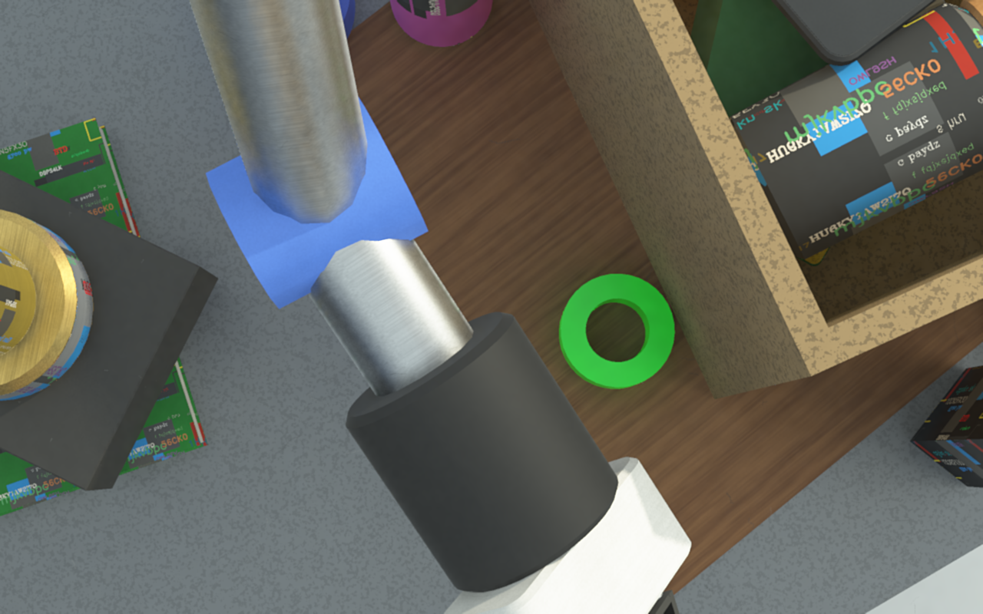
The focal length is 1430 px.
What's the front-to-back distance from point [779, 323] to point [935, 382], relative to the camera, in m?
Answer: roughly 0.209 m
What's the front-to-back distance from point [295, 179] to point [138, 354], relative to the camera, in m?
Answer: roughly 0.202 m
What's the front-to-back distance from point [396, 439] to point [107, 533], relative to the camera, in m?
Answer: roughly 0.227 m
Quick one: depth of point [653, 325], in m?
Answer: roughly 0.713 m
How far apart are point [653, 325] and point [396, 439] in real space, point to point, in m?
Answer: roughly 0.249 m
